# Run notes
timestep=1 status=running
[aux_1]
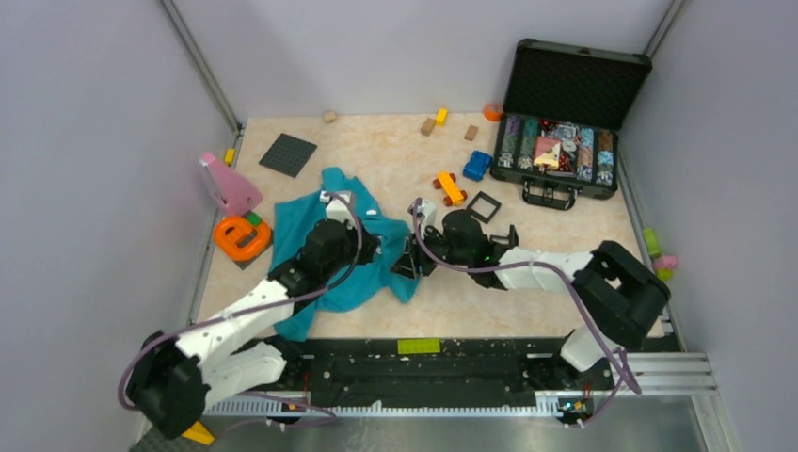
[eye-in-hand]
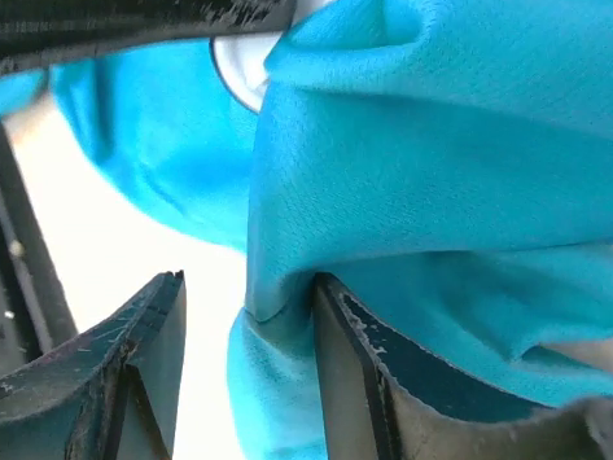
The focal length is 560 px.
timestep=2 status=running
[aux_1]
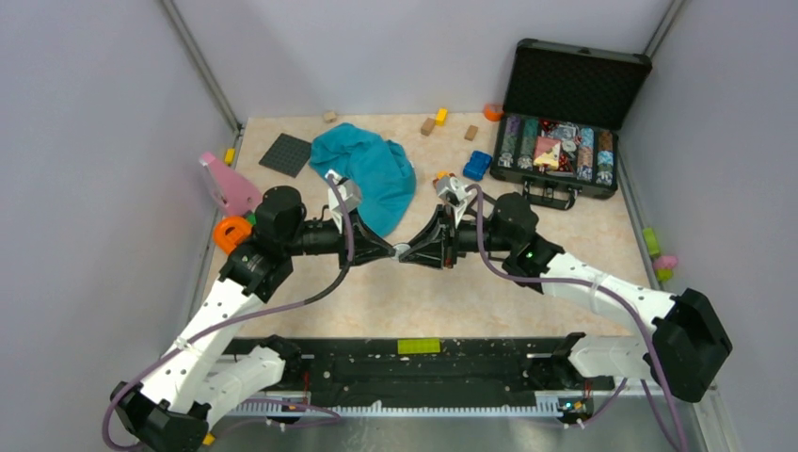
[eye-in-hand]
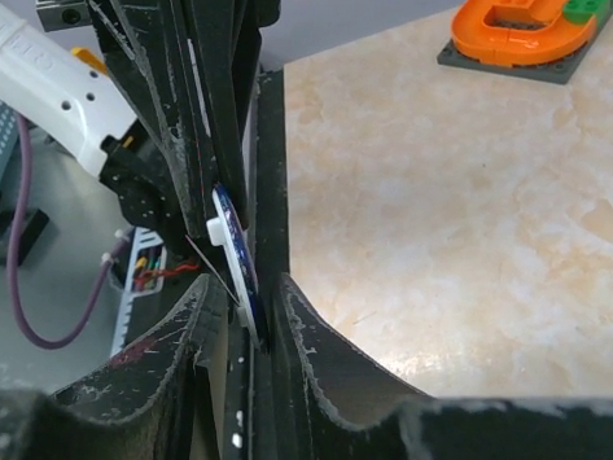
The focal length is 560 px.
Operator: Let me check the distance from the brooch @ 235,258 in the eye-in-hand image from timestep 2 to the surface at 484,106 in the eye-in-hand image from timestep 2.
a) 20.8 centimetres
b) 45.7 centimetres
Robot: b) 45.7 centimetres
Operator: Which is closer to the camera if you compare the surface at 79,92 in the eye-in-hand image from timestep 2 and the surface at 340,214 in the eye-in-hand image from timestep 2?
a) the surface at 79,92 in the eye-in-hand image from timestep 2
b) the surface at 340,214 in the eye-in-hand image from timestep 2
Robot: a) the surface at 79,92 in the eye-in-hand image from timestep 2
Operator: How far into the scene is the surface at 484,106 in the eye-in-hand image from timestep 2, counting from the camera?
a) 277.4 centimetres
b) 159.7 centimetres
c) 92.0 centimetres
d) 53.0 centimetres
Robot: d) 53.0 centimetres
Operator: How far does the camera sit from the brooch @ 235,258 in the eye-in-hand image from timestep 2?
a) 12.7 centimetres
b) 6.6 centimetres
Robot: a) 12.7 centimetres
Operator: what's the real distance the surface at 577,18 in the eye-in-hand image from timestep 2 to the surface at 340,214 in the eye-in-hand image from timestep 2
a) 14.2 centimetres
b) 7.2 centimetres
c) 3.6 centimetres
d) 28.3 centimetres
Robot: d) 28.3 centimetres
